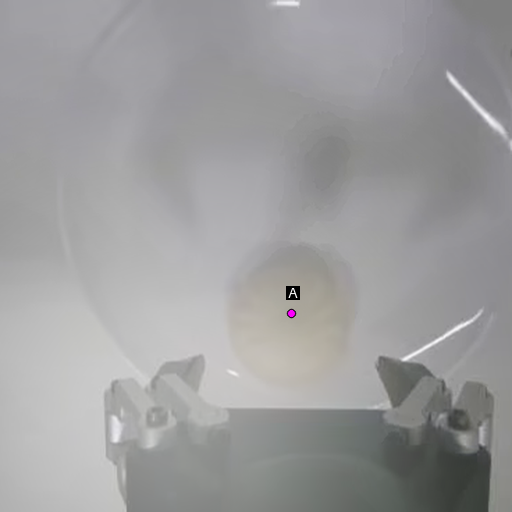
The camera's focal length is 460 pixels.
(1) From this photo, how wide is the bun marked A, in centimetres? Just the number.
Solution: 8.6
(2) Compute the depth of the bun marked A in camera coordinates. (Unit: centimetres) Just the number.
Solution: 31.8
